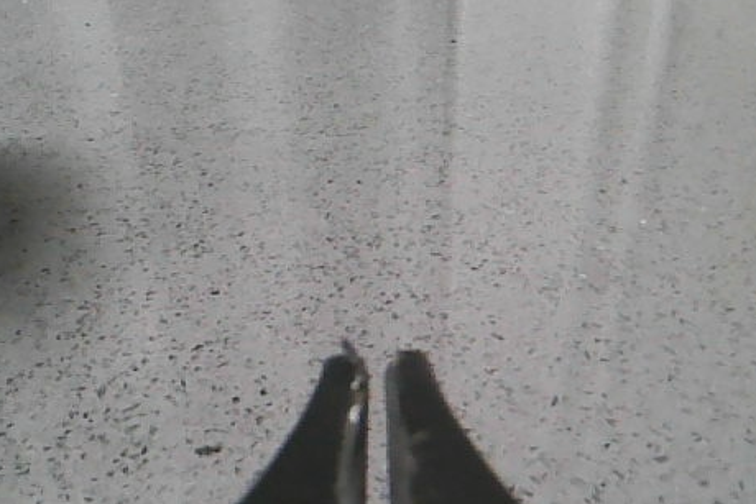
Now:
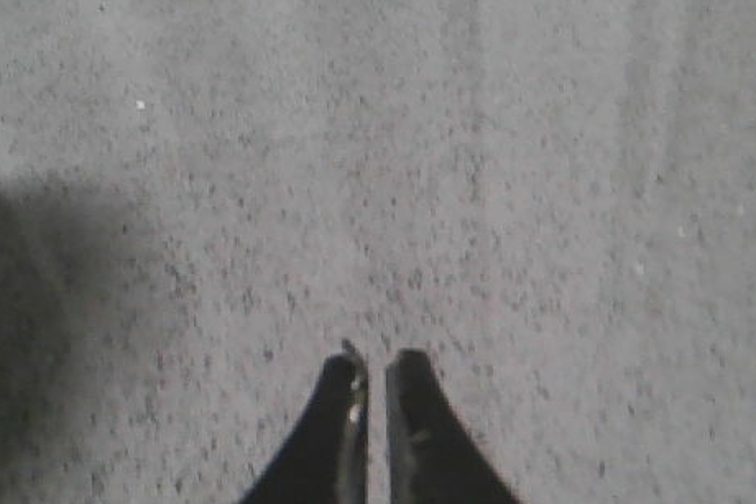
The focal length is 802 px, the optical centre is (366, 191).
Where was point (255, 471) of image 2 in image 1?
[186, 387]
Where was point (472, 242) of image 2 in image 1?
[435, 217]
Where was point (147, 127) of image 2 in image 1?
[117, 112]
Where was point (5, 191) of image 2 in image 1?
out of view
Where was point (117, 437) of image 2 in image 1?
[42, 350]
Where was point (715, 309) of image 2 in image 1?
[677, 281]
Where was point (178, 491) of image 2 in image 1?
[99, 399]
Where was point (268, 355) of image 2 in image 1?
[214, 292]
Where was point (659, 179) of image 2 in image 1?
[624, 181]
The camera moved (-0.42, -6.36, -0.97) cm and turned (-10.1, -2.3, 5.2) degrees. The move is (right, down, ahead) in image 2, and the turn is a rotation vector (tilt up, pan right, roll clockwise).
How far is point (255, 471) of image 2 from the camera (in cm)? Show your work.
Same point in image 1: (186, 387)
Lens distortion: small
With the camera's turn undone = (186, 387) rotated by (10.1, 2.3, -5.2) degrees = (236, 255)
Parallax in y = 255 - 471 = -216 px
Pixels from centre = 255 - 191 = 64 px
Depth = (focal length * move down - pixels from centre * move ahead) / parallax = (802 * (-6.36) - 64 * (-0.97)) / (-216) = (-5100.72 - (-62.08)) / (-216) = -5038.64 / (-216) = 23.3 cm
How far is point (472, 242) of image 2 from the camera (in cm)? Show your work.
Same point in image 1: (435, 217)
Lens distortion: small
With the camera's turn undone = (435, 217) rotated by (10.1, 2.3, -5.2) degrees = (464, 67)
Parallax in y = 67 - 242 = -175 px
Pixels from centre = 67 - 191 = -124 px
Depth = (focal length * move down - pixels from centre * move ahead) / parallax = (802 * (-6.36) - (-124) * (-0.97)) / (-175) = (-5100.72 - 120.28) / (-175) = -5221 / (-175) = 29.8 cm
